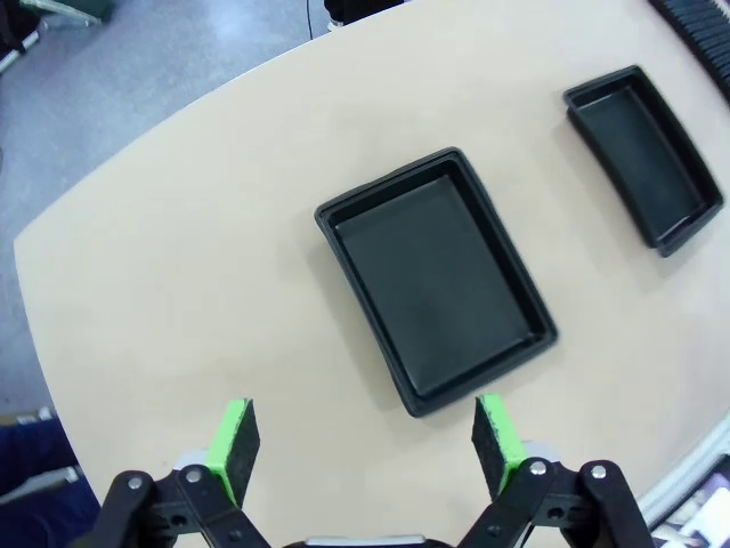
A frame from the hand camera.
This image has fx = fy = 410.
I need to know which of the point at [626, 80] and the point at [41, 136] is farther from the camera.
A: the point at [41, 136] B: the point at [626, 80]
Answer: A
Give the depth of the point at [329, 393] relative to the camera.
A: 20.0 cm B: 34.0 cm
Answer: B
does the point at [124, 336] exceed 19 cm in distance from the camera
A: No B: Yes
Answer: B
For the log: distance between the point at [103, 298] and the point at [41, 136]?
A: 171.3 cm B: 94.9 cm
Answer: A
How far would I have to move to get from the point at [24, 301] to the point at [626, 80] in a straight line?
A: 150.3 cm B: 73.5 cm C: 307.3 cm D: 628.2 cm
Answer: B
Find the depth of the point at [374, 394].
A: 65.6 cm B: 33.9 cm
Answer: B
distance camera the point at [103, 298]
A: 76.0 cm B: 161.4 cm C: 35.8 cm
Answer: C
